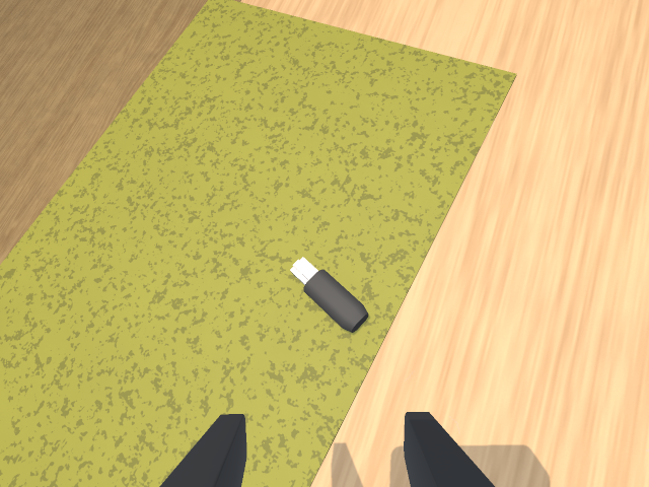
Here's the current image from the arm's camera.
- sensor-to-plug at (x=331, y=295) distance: 26 cm
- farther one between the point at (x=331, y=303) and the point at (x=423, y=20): The point at (x=423, y=20)
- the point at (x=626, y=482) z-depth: 21 cm
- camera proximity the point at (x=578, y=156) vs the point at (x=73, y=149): The point at (x=578, y=156)
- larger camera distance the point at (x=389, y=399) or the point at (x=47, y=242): The point at (x=47, y=242)
